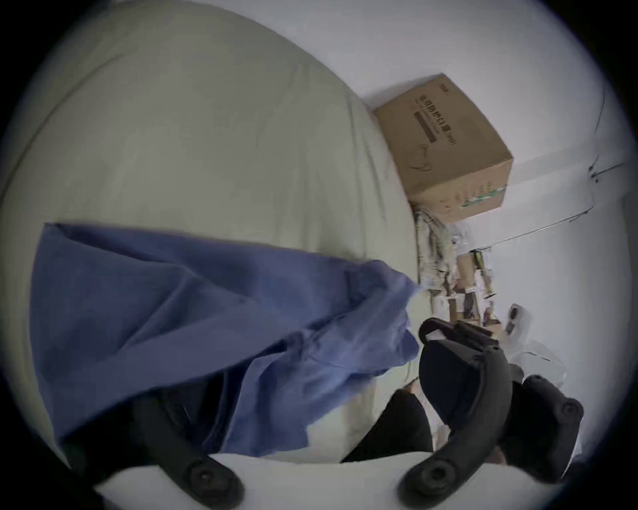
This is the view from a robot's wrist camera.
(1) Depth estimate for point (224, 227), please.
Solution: approx. 14.2cm
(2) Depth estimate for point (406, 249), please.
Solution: approx. 48.4cm
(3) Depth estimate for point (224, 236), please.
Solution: approx. 14.0cm
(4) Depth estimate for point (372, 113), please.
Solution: approx. 81.7cm
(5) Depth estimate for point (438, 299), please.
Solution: approx. 61.7cm
